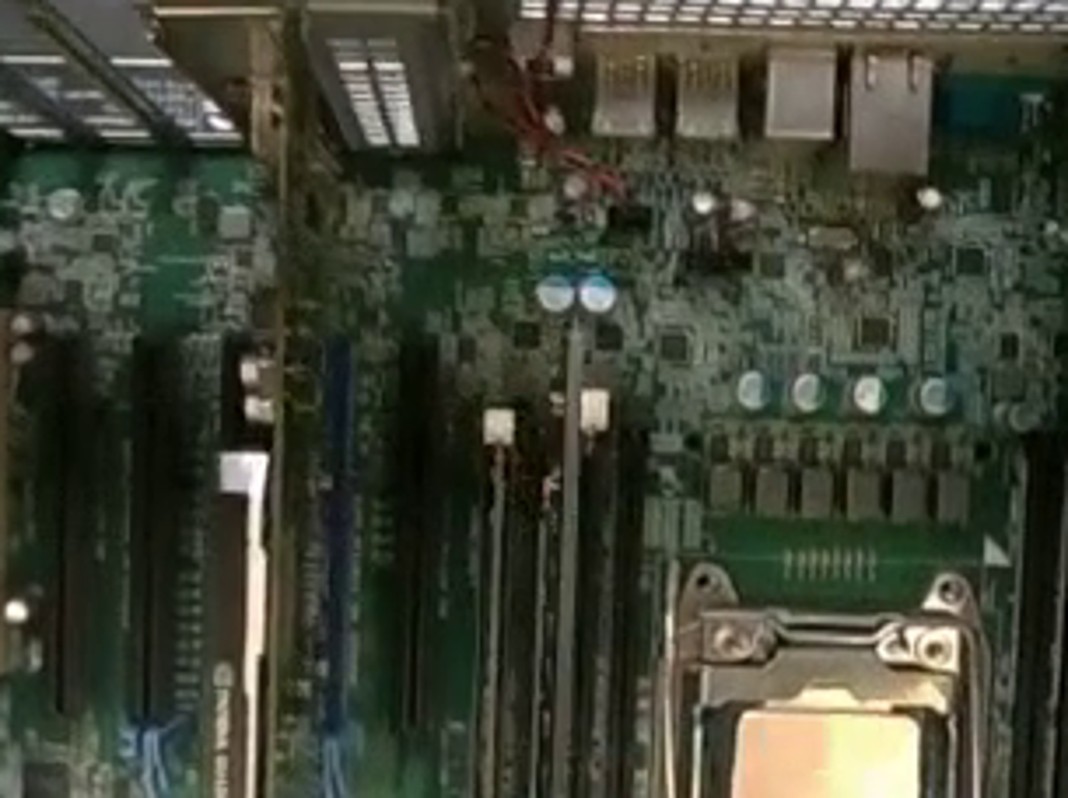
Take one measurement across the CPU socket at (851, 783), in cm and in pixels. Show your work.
Real size ≈ 7.5 cm
Endpoints: (660, 775), (985, 789)
Size in pixels = sqrt((985 - 660)^2 + (789 - 775)^2) = 325 px
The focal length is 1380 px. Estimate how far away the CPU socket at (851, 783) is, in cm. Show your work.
Depth = focal length * real size / size in pixels = 1380 * 7.5 / 325 = 31.8 cm
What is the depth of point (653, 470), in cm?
31.9
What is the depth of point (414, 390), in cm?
32.0
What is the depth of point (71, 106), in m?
0.281
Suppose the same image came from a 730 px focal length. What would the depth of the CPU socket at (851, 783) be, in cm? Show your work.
Depth = focal length * real size / size in pixels = 730 * 7.5 / 325 = 16.8 cm
